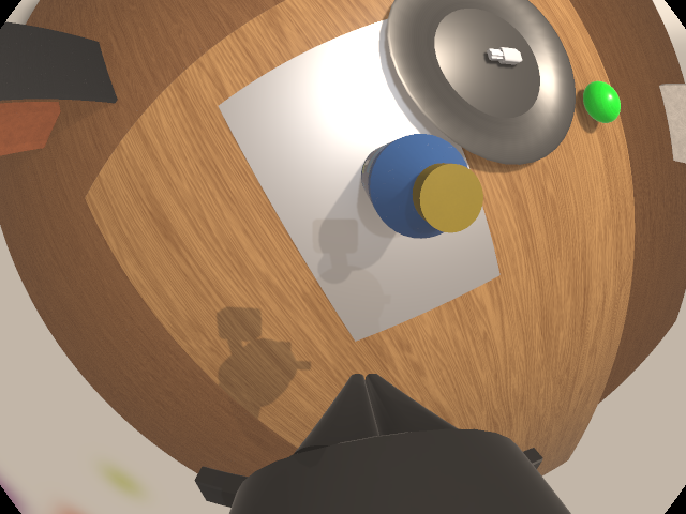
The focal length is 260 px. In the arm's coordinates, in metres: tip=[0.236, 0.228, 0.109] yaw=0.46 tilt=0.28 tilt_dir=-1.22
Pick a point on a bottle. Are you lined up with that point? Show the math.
Bottle: at (433, 189)
Spot straight below the gripper: (354, 240)
Error right in the picture ~ 0.027 m
Error up in the picture ~ 0.072 m
Picture right, in the arm's axes = (cos(yaw), sin(yaw)) = (cos(0.46), sin(0.46)) = (0.896, 0.444)
Picture up, in the arm's axes = (-sin(yaw), cos(yaw)) = (-0.444, 0.896)
Move = error right * picture right + error up * picture up = 0.027 * (0.896, 0.444) + 0.072 * (-0.444, 0.896) = (-0.008, 0.076) m
Goal = tip + move = (0.236, 0.228) + (-0.008, 0.076) = (0.228, 0.304) m
Distance to move = sqrt((-0.008)**2 + 0.076**2) = 0.076 m
Lined up (within 0.02 m)? 0.076 >= 0.02, so no
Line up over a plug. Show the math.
Plug: at (505, 56)
Spot straight below the gripper: (354, 240)
Error right in the picture ~ 0.150 m
Error up in the picture ~ 0.217 m
Picture right, in the arm's axes = (cos(yaw), sin(yaw)) = (cos(0.46), sin(0.46)) = (0.896, 0.444)
Picture up, in the arm's axes = (-sin(yaw), cos(yaw)) = (-0.444, 0.896)
Move = error right * picture right + error up * picture up = 0.150 * (0.896, 0.444) + 0.217 * (-0.444, 0.896) = (0.038, 0.261) m
Goal = tip + move = (0.236, 0.228) + (0.038, 0.261) = (0.274, 0.489) m
Distance to move = sqrt(0.038**2 + 0.261**2) = 0.264 m
Lined up to begin with (within 0.02 m)? 0.264 >= 0.02, so no
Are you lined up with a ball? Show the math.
Ball: at (591, 108)
Spot straight below the gripper: (354, 240)
Error right in the picture ~ 0.290 m
Error up in the picture ~ 0.199 m
Picture right, in the arm's axes = (cos(yaw), sin(yaw)) = (cos(0.46), sin(0.46)) = (0.896, 0.444)
Picture up, in the arm's axes = (-sin(yaw), cos(yaw)) = (-0.444, 0.896)
Move = error right * picture right + error up * picture up = 0.290 * (0.896, 0.444) + 0.199 * (-0.444, 0.896) = (0.171, 0.307) m
Goal = tip + move = (0.236, 0.228) + (0.171, 0.307) = (0.407, 0.535) m
Distance to move = sqrt(0.171**2 + 0.307**2) = 0.351 m
Lined up (within 0.02 m)? 0.351 >= 0.02, so no
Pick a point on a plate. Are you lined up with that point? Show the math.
Plate: at (480, 86)
Spot straight below the gripper: (354, 240)
Error right in the picture ~ 0.125 m
Error up in the picture ~ 0.177 m
Picture right, in the arm's axes = (cos(yaw), sin(yaw)) = (cos(0.46), sin(0.46)) = (0.896, 0.444)
Picture up, in the arm's axes = (-sin(yaw), cos(yaw)) = (-0.444, 0.896)
Move = error right * picture right + error up * picture up = 0.125 * (0.896, 0.444) + 0.177 * (-0.444, 0.896) = (0.033, 0.214) m
Goal = tip + move = (0.236, 0.228) + (0.033, 0.214) = (0.269, 0.442) m
Distance to move = sqrt(0.033**2 + 0.214**2) = 0.217 m
Lined up (within 0.02 m)? 0.217 >= 0.02, so no
